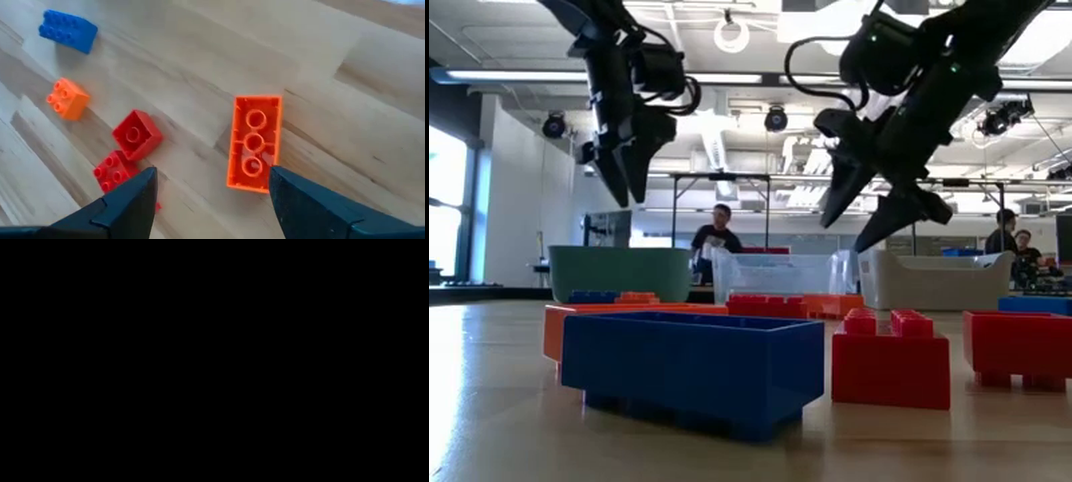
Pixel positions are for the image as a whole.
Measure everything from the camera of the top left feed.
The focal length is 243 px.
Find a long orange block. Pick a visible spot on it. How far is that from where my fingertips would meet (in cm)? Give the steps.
Where the fingertips would meet: pixel (216, 176), depth ≈ 10.9 cm
Long orange block: pixel (255, 144), depth ≈ 16.9 cm
Ahead = object depth − fingertip depth = 16.9 − 10.9 = 6.0 cm
Right of the fingertips ≈ 3.3 cm
Down from the fingertips ≈ -1.2 cm
Straight-line distance = √(ahead² + right² + down²) = √(6.0² + 3.3² + (-1.2)²) = 7.0 cm
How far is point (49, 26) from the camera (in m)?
0.266
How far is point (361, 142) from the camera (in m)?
0.159
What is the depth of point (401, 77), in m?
0.154
